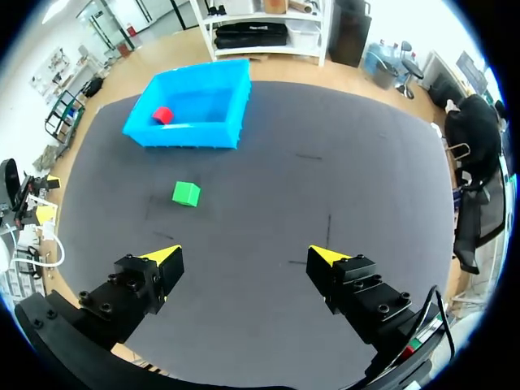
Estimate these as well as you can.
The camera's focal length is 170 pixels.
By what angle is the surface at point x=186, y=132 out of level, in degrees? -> 87
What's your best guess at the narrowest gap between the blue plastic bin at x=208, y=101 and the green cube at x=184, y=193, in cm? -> 6.8
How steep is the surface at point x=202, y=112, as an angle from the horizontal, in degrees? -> 1
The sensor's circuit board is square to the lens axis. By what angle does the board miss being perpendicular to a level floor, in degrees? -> 75
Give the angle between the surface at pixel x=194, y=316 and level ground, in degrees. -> 0
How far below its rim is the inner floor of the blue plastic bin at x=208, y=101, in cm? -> 7.1
